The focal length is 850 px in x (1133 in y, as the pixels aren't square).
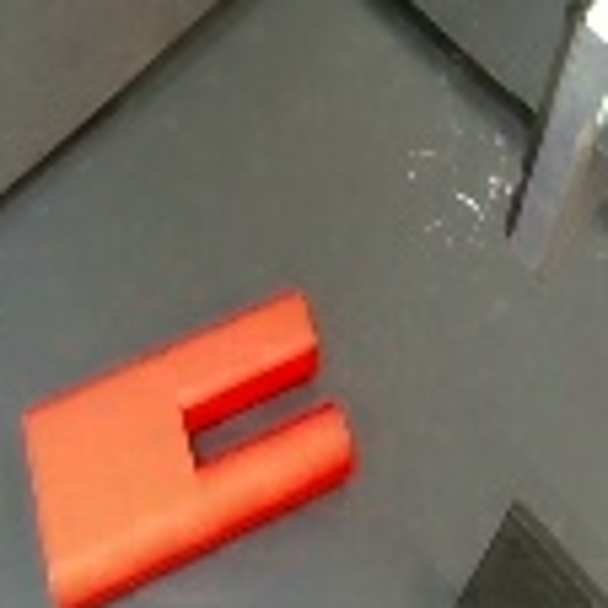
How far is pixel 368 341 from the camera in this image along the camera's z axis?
1.045ft

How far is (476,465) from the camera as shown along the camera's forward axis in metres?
0.301

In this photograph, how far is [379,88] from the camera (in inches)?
14.39

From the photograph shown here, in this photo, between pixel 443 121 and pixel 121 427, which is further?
pixel 443 121

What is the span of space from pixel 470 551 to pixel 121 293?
146 mm

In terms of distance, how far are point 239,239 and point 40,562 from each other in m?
0.115

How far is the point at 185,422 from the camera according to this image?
0.954ft

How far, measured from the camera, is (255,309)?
30.1 cm

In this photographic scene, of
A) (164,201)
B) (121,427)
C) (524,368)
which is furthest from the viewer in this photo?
(164,201)

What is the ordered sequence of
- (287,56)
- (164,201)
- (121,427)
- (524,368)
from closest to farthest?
(121,427), (524,368), (164,201), (287,56)

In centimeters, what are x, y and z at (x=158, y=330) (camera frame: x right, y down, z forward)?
(-5.5, 0.7, 31.9)

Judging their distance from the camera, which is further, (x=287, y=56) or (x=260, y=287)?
(x=287, y=56)

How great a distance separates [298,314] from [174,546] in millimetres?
72

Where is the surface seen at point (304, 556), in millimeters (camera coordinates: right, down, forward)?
(0, 62, 288)

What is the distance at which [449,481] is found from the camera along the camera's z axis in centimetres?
29.9

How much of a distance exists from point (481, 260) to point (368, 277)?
4.5cm

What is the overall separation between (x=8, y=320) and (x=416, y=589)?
0.167m

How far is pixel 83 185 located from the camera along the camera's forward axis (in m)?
0.344

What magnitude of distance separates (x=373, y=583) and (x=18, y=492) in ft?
0.404

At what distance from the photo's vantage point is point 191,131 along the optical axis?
1.165ft

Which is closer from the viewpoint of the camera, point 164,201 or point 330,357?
point 330,357

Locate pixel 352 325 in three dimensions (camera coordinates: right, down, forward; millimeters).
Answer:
(18, 6, 321)

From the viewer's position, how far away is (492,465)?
301mm
